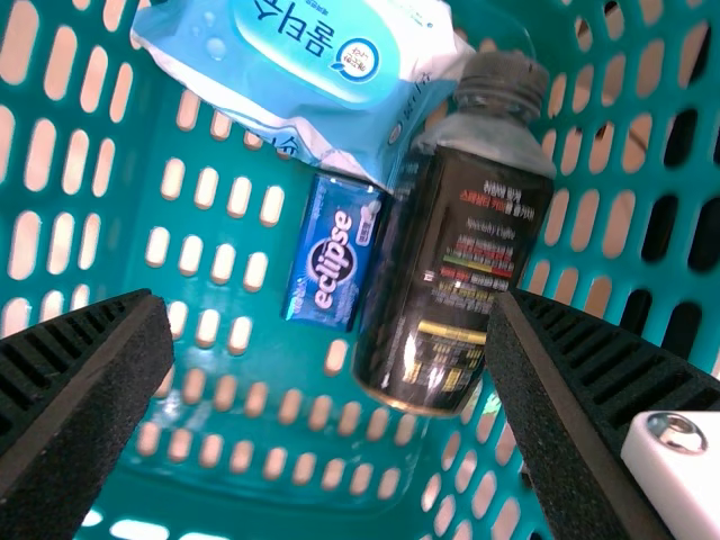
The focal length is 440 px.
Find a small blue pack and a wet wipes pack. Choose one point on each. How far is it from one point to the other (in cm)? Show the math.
Small blue pack: pixel (334, 257), depth ≈ 22.1 cm
Wet wipes pack: pixel (326, 51), depth ≈ 19.1 cm
Offset across the image ≈ 8.9 cm
Depth offset = 22.1 - 19.1 = 3.0 cm
Straight-line distance = √(offset across the image² + depth offset²) = √(8.9² + 3.0²) = 9.4 cm
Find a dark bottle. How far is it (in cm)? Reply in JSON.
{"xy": [456, 270], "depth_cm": 18.6}
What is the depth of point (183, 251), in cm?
23.7
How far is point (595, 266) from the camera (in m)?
0.173
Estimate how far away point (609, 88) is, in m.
0.187
